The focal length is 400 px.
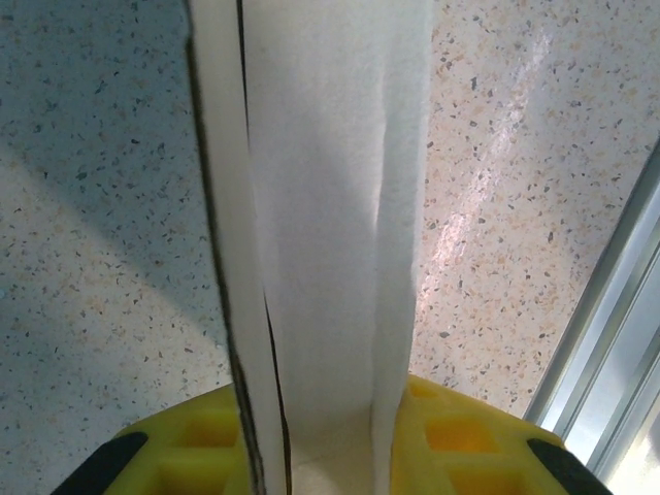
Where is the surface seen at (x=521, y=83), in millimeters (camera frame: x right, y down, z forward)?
(89, -76, 185)

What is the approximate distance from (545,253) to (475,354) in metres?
0.063

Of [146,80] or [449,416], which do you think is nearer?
[449,416]

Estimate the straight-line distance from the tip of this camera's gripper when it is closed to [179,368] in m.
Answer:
0.139

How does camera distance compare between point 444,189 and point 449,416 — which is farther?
point 444,189

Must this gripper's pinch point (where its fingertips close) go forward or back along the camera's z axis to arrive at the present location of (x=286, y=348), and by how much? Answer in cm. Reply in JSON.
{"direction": "back", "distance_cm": 2.4}

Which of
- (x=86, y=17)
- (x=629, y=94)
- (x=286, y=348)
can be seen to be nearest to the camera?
(x=286, y=348)

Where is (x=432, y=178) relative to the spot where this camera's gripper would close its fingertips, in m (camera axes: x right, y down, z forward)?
(0.048, -0.067, 0.099)

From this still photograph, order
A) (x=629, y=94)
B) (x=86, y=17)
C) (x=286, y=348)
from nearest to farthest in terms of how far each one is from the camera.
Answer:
(x=286, y=348) < (x=86, y=17) < (x=629, y=94)

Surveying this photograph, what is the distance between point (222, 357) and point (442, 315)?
11.5 cm

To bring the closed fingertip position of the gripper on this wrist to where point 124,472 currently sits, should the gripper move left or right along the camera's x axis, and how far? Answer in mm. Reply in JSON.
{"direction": "left", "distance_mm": 30}

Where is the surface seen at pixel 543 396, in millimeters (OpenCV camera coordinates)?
(119, 83, 220)

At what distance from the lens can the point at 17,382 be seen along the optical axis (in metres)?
0.201

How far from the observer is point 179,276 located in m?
0.195

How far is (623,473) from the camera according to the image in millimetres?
237

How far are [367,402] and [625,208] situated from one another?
0.641ft

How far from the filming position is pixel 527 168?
0.634 feet

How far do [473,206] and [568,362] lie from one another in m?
0.103

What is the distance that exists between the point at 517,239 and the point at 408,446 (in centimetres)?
16.5

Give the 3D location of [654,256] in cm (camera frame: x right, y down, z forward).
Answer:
(16.5, 0.5, 20.3)

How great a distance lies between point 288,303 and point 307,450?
0.032 meters

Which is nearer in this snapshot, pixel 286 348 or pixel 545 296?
pixel 286 348

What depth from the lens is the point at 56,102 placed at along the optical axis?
17.5 centimetres

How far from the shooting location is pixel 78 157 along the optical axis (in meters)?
0.180

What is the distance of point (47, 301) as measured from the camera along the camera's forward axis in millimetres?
193

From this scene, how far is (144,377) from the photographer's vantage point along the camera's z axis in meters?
0.205

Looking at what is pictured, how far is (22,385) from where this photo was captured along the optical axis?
20.2 centimetres
